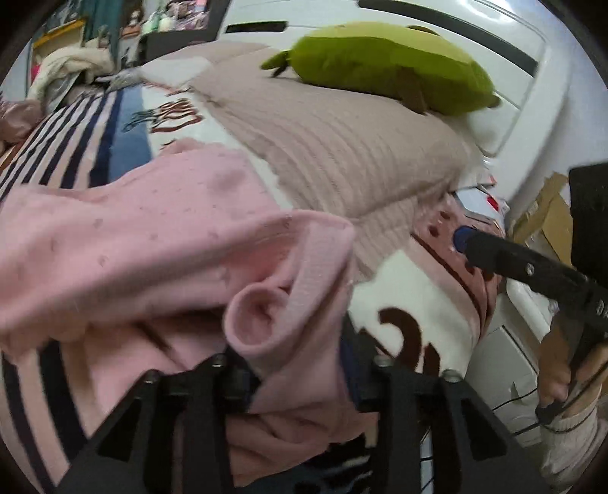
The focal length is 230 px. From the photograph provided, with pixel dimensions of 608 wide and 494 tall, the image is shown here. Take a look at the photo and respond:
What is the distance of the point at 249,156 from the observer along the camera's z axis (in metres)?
0.275

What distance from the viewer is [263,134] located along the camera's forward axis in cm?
26.1

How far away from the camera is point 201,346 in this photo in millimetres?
105

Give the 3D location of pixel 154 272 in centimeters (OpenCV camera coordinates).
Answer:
(-7.6, 1.2, 10.1)

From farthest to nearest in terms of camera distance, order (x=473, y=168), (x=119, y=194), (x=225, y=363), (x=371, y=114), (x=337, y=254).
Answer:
(x=473, y=168) → (x=371, y=114) → (x=119, y=194) → (x=337, y=254) → (x=225, y=363)

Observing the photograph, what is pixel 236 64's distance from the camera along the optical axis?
1.383ft

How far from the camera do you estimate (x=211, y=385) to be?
61 mm

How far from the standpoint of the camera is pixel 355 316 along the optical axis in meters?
0.156

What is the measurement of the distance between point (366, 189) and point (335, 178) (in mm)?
29

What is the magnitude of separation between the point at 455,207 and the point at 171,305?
35.5cm

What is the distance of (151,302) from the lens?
101 mm

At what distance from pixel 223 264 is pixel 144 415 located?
0.080 metres

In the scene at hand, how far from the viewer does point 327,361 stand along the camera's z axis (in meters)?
0.085

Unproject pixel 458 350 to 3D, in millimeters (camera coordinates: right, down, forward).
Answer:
(134, 87, 153)

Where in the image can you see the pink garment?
(151,243)

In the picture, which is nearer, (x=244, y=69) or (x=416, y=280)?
(x=416, y=280)

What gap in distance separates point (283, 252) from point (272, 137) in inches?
7.55

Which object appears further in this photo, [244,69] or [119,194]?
[244,69]
